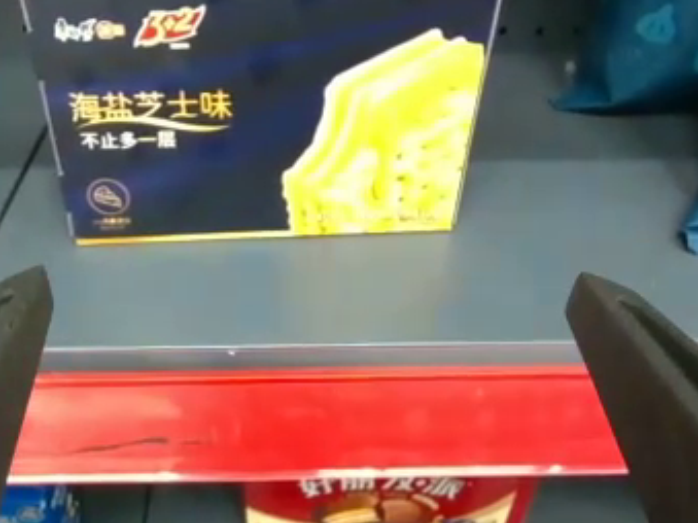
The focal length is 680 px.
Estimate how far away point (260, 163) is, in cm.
25.7
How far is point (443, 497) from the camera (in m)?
0.58
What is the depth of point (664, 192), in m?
0.30
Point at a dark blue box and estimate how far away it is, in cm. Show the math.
Location: (264, 95)
Edges: (44, 101), (482, 85)
Apparent size = √((482 − 44)² + (101 − 85)²) = 438 px
True size ≈ 15.7 cm
Depth = focal length × true size / apparent size = 680 × 15.7 / 438 = 24.4 cm
